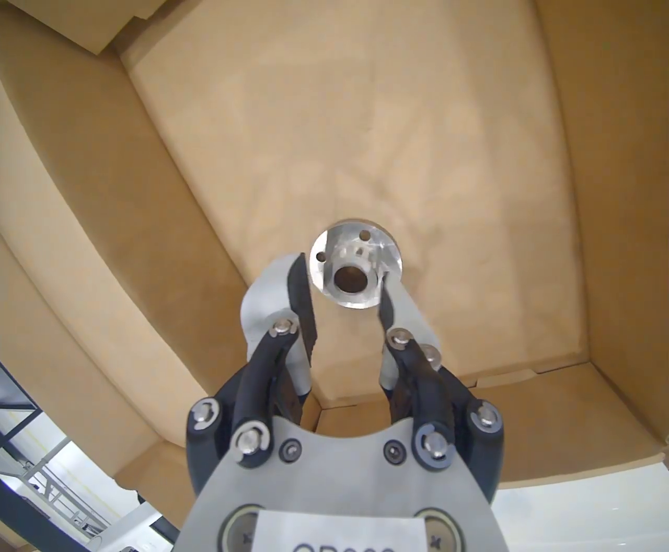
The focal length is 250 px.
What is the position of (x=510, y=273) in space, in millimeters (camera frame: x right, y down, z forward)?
(97, -3, 132)

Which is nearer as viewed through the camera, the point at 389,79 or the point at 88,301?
the point at 389,79

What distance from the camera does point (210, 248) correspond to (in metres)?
0.15

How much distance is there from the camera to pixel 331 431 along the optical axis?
19.4cm

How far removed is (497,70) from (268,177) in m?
0.12

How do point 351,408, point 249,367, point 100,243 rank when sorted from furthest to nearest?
point 351,408, point 100,243, point 249,367

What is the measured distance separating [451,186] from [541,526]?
0.41 m

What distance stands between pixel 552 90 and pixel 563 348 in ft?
0.46

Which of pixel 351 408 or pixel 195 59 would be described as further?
pixel 351 408

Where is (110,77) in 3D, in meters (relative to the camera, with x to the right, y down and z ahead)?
(-0.113, -0.103, 0.116)

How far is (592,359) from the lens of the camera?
0.14 m

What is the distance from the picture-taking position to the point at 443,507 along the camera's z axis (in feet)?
0.16

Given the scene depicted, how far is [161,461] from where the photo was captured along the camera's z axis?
245mm

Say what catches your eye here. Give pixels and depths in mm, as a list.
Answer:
- flanged hub [355,263]: 142 mm

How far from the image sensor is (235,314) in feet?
0.50

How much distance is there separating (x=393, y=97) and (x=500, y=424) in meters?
0.13

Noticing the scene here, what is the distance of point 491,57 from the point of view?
9.5 centimetres

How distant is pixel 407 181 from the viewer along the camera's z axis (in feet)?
0.41
